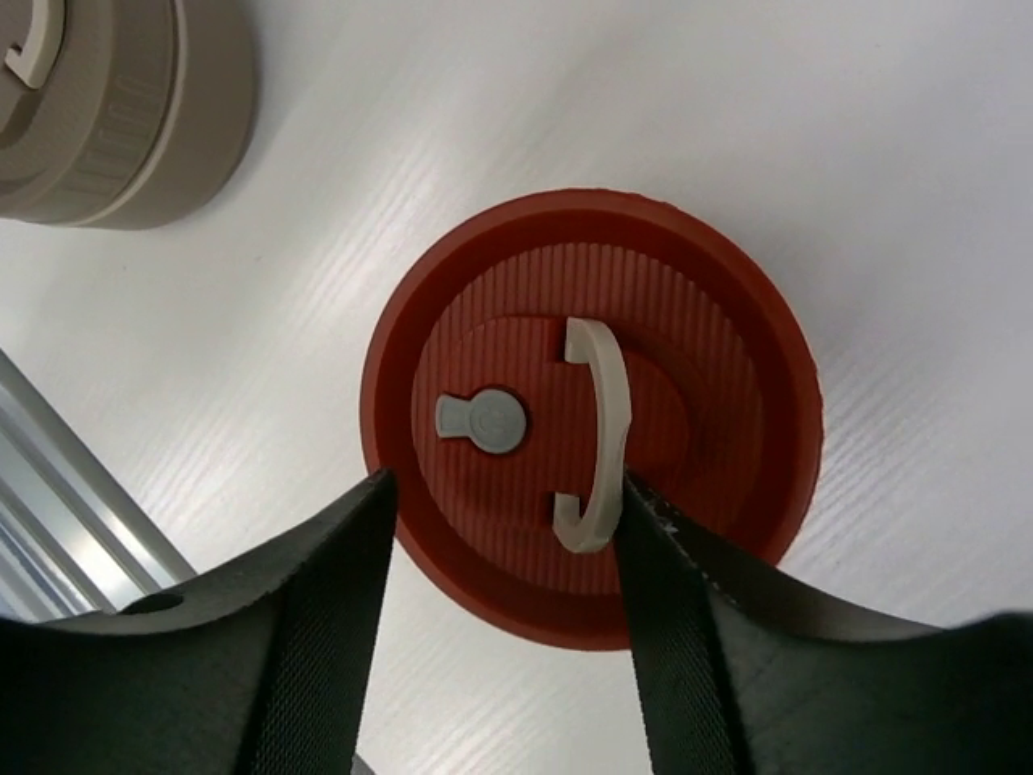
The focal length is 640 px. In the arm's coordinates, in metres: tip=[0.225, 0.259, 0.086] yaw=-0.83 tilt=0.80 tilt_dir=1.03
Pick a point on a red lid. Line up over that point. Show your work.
Red lid: at (727, 399)
Where the gripper would land: (515, 466)
Gap right in the image ≈ 0.051 m
Gap up in the image ≈ 0.019 m
Image right, in the arm's axes = (cos(yaw), sin(yaw)) = (cos(-0.83), sin(-0.83)) = (0.675, -0.738)
Image up, in the arm's axes = (-sin(yaw), cos(yaw)) = (0.738, 0.675)
Move = gap right × image right + gap up × image up = 0.051 × (0.675, -0.738) + 0.019 × (0.738, 0.675) = (0.048, -0.025) m
New position = tip + move = (0.225, 0.259) + (0.048, -0.025) = (0.273, 0.234) m
Distance to move = √(0.048² + (-0.025)²) = 0.054 m
Already lined up (within 0.02 m)? 0.054 ≥ 0.02, so no
